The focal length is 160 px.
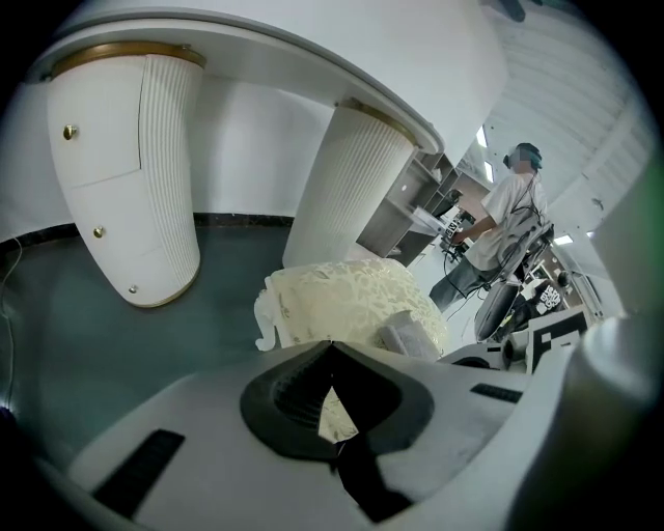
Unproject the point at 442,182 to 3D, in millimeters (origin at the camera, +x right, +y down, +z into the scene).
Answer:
(1119, -842, 1300)

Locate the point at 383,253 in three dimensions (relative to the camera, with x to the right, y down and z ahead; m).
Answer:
(0.412, -0.089, 1.234)

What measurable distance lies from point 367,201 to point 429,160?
3.862ft

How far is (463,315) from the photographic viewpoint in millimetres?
2019

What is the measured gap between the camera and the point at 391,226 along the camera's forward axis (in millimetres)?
1149

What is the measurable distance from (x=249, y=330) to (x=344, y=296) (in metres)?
0.49

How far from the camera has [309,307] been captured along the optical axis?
216 mm

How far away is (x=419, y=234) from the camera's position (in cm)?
157.7

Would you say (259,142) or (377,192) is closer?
(377,192)

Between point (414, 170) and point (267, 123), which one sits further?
point (414, 170)

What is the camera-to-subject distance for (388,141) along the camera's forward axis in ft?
1.19

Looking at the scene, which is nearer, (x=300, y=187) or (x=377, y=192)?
(x=377, y=192)

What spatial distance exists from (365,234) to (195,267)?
123.9cm

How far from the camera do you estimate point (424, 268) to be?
8.166 ft

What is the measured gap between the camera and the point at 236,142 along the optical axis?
21.79 inches

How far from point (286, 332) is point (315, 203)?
44.7 centimetres

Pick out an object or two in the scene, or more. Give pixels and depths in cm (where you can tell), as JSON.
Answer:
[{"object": "standing person", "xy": [514, 213]}, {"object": "seat", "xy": [343, 295], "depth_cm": 24.9}]

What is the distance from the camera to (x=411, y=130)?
1.082ft
